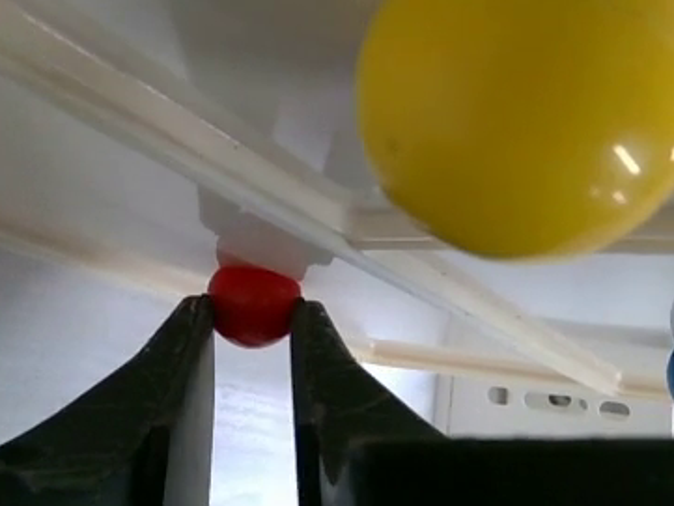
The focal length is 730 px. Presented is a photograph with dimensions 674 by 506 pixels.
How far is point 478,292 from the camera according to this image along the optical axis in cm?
12.0

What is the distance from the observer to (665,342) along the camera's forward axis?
0.144m

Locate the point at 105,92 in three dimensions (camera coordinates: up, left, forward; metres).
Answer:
(0.014, 0.020, 0.062)

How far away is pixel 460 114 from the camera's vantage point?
0.042 metres

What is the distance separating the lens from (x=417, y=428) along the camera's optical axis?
81mm

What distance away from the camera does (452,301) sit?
0.386 feet

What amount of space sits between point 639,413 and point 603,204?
25.2 centimetres

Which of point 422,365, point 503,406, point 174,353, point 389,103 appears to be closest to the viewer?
point 389,103

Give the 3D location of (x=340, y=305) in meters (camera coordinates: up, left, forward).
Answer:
(-0.012, -0.001, 0.166)

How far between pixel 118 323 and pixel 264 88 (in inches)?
4.66

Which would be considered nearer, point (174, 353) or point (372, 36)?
point (372, 36)

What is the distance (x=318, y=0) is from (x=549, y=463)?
32 mm

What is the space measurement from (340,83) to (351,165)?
0.055ft

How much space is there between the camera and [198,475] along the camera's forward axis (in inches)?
4.04

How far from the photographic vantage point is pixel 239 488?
0.674ft

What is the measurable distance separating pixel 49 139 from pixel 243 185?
0.082ft

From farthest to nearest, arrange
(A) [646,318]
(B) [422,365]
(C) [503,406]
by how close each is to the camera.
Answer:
(C) [503,406] → (B) [422,365] → (A) [646,318]

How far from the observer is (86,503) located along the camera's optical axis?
0.155 feet

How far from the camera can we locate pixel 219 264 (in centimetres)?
14.6

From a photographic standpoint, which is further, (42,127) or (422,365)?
(422,365)

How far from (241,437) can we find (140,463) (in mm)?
142

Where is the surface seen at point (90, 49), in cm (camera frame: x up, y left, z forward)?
(1.7, 2.1, 6.0)
